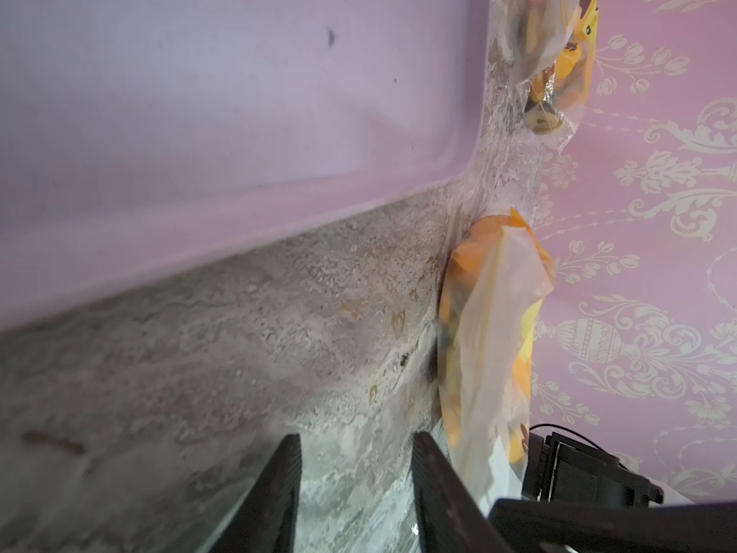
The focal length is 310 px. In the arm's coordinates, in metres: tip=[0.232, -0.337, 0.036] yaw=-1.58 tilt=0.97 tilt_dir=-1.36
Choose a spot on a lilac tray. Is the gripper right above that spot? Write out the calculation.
Lilac tray: pixel (145, 137)
Where the gripper would land: (304, 415)
Error right in the picture ≈ -0.037 m
Error up in the picture ≈ 0.082 m
Picture right, in the arm's axes = (cos(yaw), sin(yaw)) = (cos(-1.58), sin(-1.58)) = (-0.009, -1.000)
Picture up, in the arm's axes = (-sin(yaw), cos(yaw)) = (1.000, -0.009)
Move = error right × picture right + error up × picture up = -0.037 × (-0.009, -1.000) + 0.082 × (1.000, -0.009) = (0.082, 0.036) m
New position = tip + move = (0.232, -0.337) + (0.082, 0.036) = (0.314, -0.301) m
Distance to move = √(0.082² + 0.036²) = 0.090 m
Lined up (within 0.02 m)? 0.090 ≥ 0.02, so no
